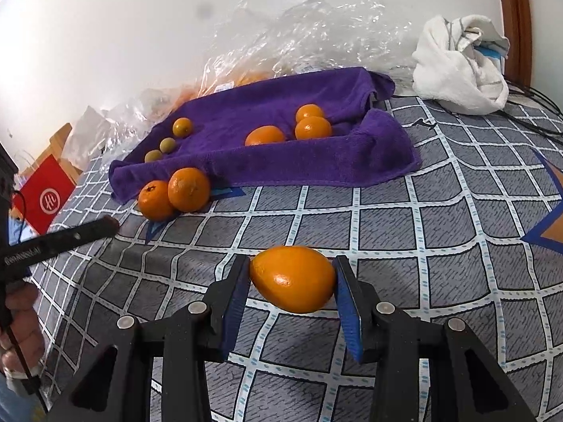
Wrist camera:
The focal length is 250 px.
Input: Does the oval orange fruit located at (x=294, y=277) measure less than 1.9cm from side to side?
Output: No.
Input: At what distance from the camera does the purple cloth located at (x=369, y=150) appear? (in centimetres)
Output: 17.4cm.
Input: I want to know how far the oval orange fruit located at (x=294, y=277) is from the camera. (in centimetres)
Output: 9.8cm.
Input: What's the depth of the white cloth located at (x=453, y=73) in this frame? (in centimetres)
Output: 19.8cm.
